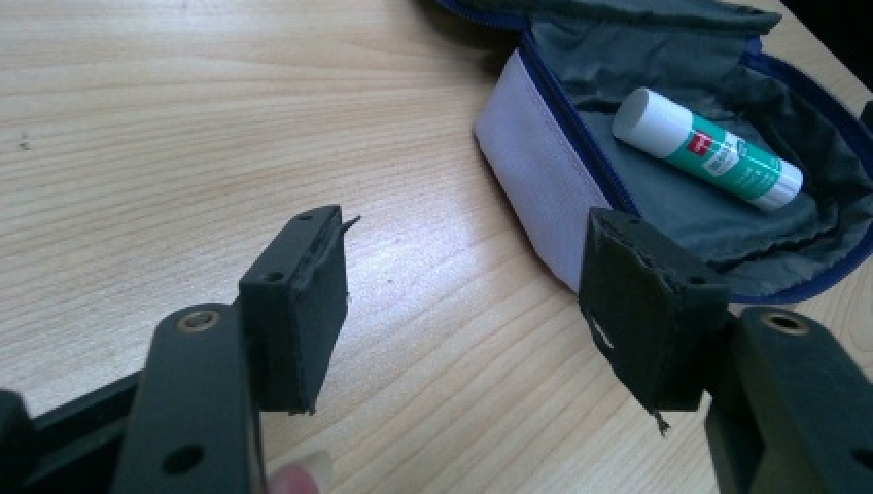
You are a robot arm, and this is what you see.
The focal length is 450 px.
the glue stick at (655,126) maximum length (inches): 4.0
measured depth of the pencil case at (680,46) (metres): 0.239
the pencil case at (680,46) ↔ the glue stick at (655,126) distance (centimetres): 7.0
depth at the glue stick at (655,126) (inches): 8.1
